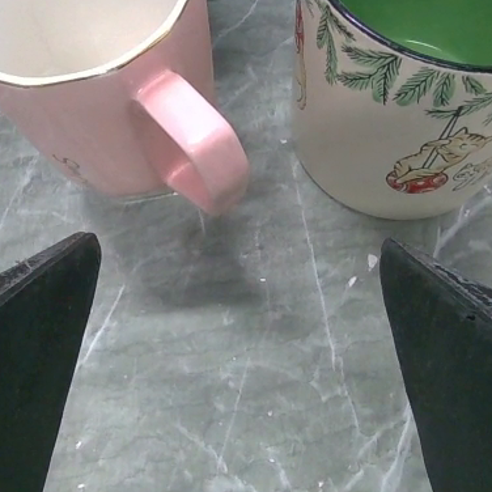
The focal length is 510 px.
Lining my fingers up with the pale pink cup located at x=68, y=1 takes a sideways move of 0.070 m to the left.
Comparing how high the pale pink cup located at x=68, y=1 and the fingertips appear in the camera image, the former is higher.
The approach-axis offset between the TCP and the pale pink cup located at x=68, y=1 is 0.099 m.
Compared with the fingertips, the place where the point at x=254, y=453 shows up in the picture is lower.
